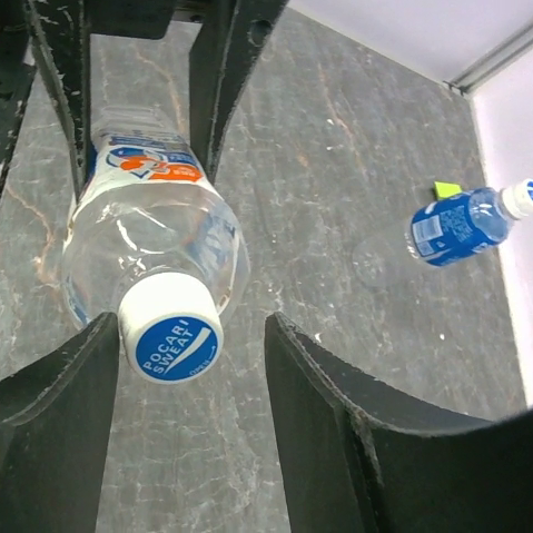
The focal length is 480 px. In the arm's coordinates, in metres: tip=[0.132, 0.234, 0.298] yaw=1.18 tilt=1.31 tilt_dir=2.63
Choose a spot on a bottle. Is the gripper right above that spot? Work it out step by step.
Bottle: pixel (155, 259)
Where the gripper would land: (191, 321)
Offset right in the image ≈ -0.012 m
Offset up in the image ≈ 0.020 m
Image right, in the arm's axes = (cos(yaw), sin(yaw)) = (cos(1.18), sin(1.18)) = (0.381, 0.925)
Image up, in the arm's axes = (-sin(yaw), cos(yaw)) = (-0.925, 0.381)
Move = offset right · image right + offset up · image up = -0.012 · (0.381, 0.925) + 0.020 · (-0.925, 0.381) = (-0.023, -0.003) m
New position = tip + move = (0.132, 0.234) + (-0.023, -0.003) = (0.109, 0.231) m
Distance to move = √((-0.023)² + (-0.003)²) = 0.023 m
Lined up (within 0.02 m)? 0.023 ≥ 0.02, so no
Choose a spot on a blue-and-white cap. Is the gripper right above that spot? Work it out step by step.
Blue-and-white cap: pixel (522, 196)
Where the gripper would land: (191, 321)
Offset right in the image ≈ 0.354 m
Offset up in the image ≈ 0.180 m
Image right, in the arm's axes = (cos(yaw), sin(yaw)) = (cos(1.18), sin(1.18)) = (0.381, 0.925)
Image up, in the arm's axes = (-sin(yaw), cos(yaw)) = (-0.925, 0.381)
Move = offset right · image right + offset up · image up = 0.354 · (0.381, 0.925) + 0.180 · (-0.925, 0.381) = (-0.032, 0.396) m
New position = tip + move = (0.132, 0.234) + (-0.032, 0.396) = (0.100, 0.630) m
Distance to move = √((-0.032)² + 0.396²) = 0.397 m
Lined up (within 0.02 m)? 0.397 ≥ 0.02, so no
